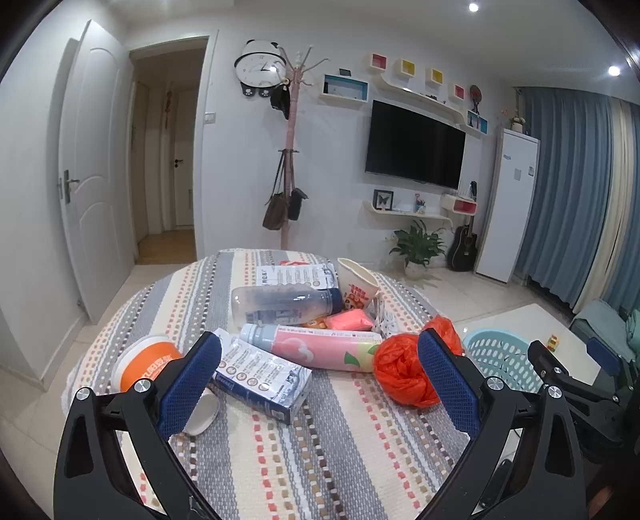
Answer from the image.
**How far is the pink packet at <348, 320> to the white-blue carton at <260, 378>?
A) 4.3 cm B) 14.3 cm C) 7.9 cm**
B)

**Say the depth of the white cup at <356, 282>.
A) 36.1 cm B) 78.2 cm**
A)

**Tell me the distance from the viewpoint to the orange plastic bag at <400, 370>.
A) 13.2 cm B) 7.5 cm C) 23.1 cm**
C)

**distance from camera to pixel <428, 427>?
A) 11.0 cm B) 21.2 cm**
B)

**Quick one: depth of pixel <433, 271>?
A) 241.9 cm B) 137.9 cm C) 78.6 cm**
A)

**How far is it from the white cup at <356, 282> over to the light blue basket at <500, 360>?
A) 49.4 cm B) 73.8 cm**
A)

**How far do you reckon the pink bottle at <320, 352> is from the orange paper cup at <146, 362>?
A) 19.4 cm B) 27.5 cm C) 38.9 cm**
A)

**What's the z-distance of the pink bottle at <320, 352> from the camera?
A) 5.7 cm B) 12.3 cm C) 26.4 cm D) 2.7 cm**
C)

